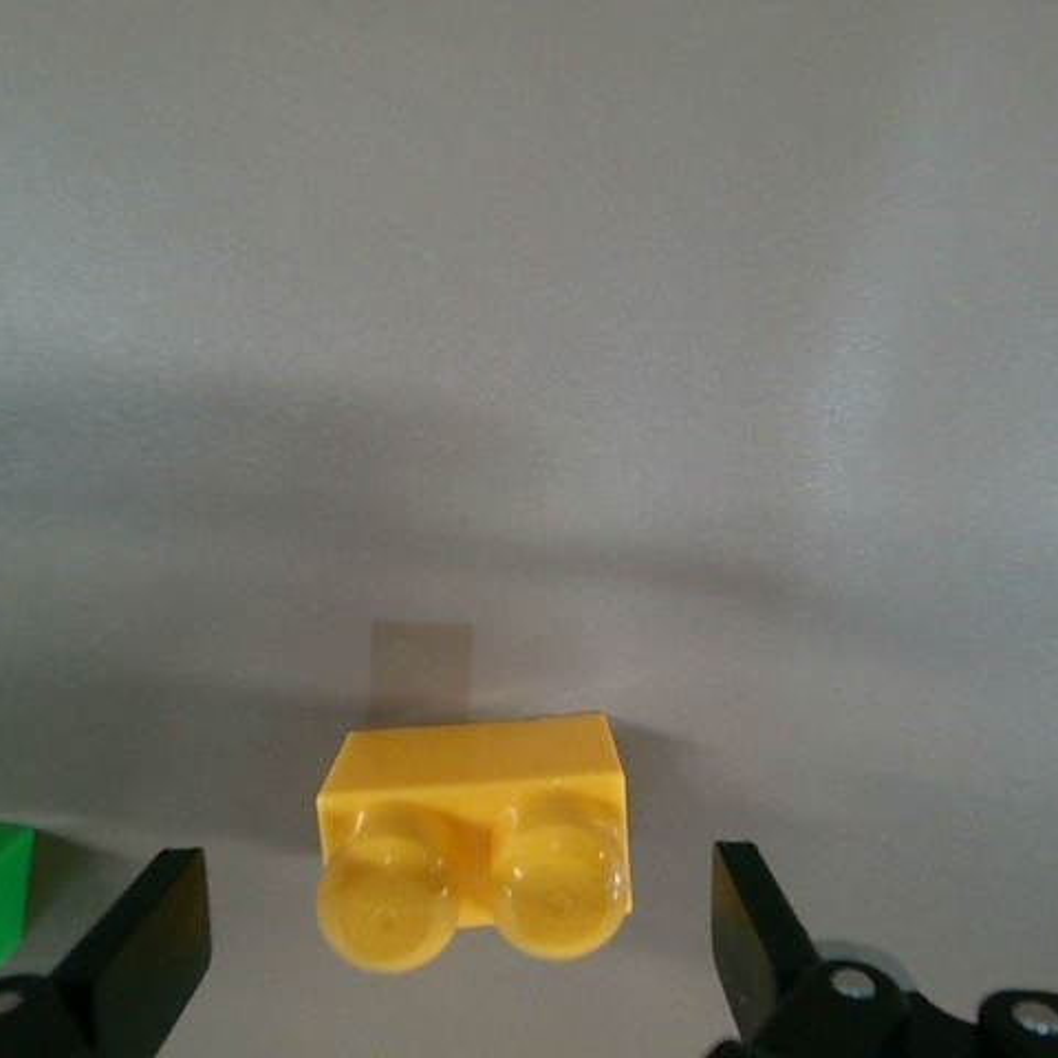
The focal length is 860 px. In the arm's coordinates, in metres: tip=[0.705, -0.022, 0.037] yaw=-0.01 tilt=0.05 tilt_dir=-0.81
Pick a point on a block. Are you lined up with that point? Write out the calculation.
Block: pixel (455, 825)
Going straight down, the gripper lands at: (467, 811)
Error right in the picture ≈ -0.003 m
Error up in the picture ≈ -0.002 m
Picture right, in the arm's axes = (cos(yaw), sin(yaw)) = (cos(-0.01), sin(-0.01)) = (1.000, -0.010)
Picture up, in the arm's axes = (-sin(yaw), cos(yaw)) = (0.010, 1.000)
Move = error right * picture right + error up * picture up = -0.003 * (1.000, -0.010) + (-0.002) * (0.010, 1.000) = (-0.003, -0.002) m
New position = tip + move = (0.705, -0.022) + (-0.003, -0.002) = (0.702, -0.024) m
Length of the move = sqrt((-0.003)^2 + (-0.002)^2) = 0.004 m
Lined up (within 0.02 m)? 0.004 < 0.02, so yes
